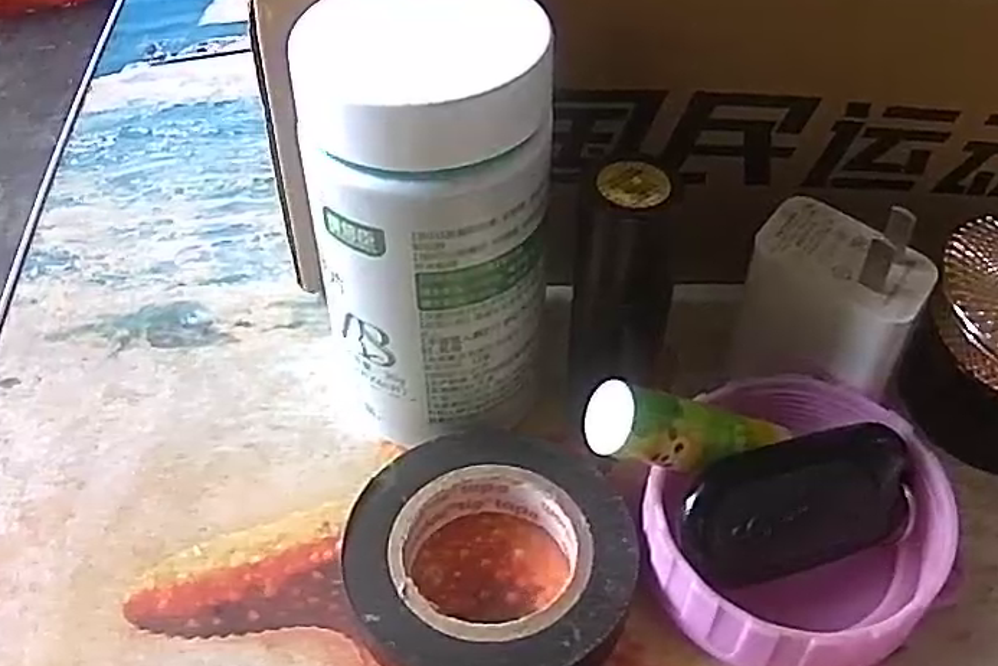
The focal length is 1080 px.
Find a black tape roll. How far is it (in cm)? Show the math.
Location: (462, 665)
Endpoints: (351, 517), (623, 624)
Apparent size = √((623 − 351)² + (624 − 517)²) = 292 px
Real size ≈ 7.2 cm
Distance = focal length × real size ÷ apparent size = 1080 × 7.2 ÷ 292 = 26.6 cm
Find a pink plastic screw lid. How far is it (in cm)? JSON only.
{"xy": [838, 619], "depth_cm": 25.8}
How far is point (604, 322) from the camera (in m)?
0.253
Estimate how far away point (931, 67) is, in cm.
24.0
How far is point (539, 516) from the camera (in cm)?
27.5
